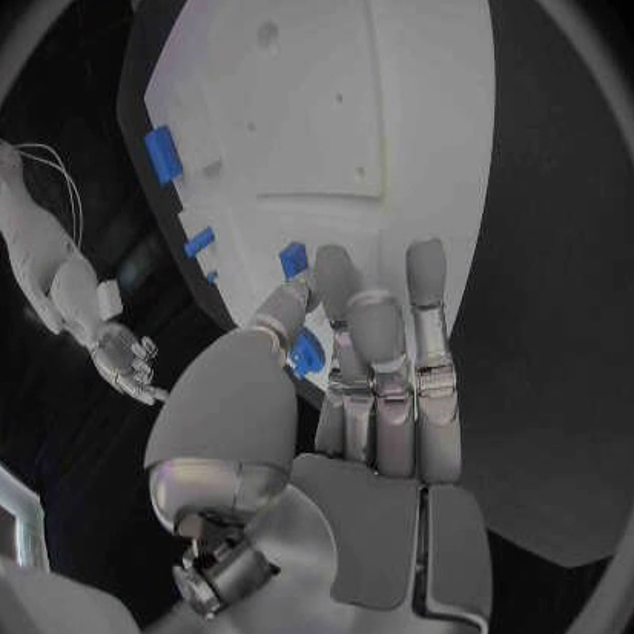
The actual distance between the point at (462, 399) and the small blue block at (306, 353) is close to 153 mm.
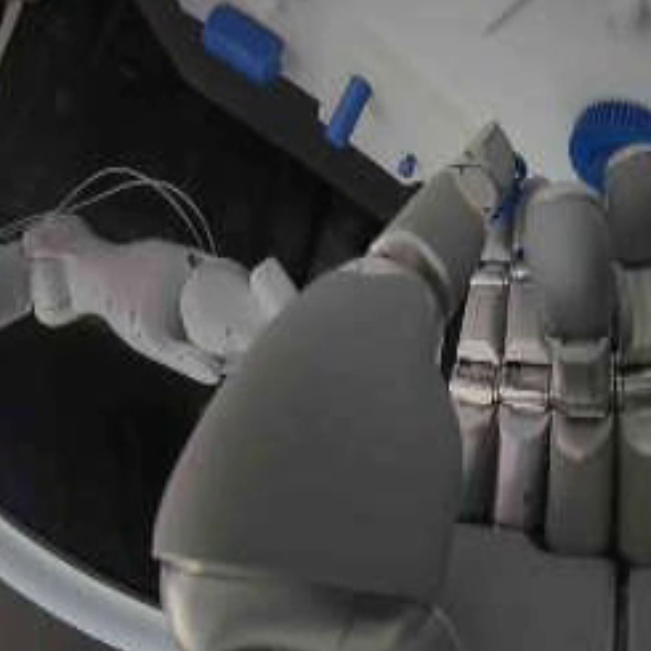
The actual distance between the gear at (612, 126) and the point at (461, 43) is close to 72 mm.
